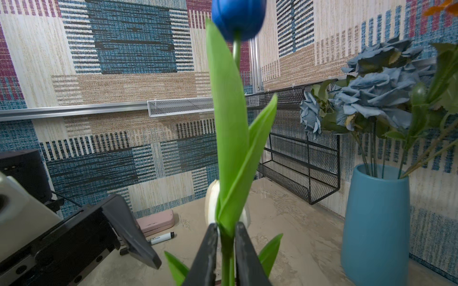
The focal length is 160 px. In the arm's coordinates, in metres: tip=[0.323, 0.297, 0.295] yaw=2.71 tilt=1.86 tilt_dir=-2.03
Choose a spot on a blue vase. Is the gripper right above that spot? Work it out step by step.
Blue vase: at (374, 258)
Where the gripper would land: (224, 233)
Error right in the picture ≈ 0.243 m
Error up in the picture ≈ 0.155 m, ignoring height (the point only appears below the landing spot because of the viewpoint)
Picture right, in the arm's axes = (cos(yaw), sin(yaw)) = (cos(2.71), sin(2.71)) = (-0.908, 0.418)
Picture up, in the arm's axes = (-sin(yaw), cos(yaw)) = (-0.418, -0.908)
Move = error right * picture right + error up * picture up = 0.243 * (-0.908, 0.418) + 0.155 * (-0.418, -0.908) = (-0.285, -0.039) m
Target = tip + move = (0.323, 0.297) + (-0.285, -0.039) = (0.038, 0.258) m
Distance to move = sqrt((-0.285)^2 + (-0.039)^2) = 0.288 m
Lined up (within 0.02 m)? 0.288 >= 0.02, so no
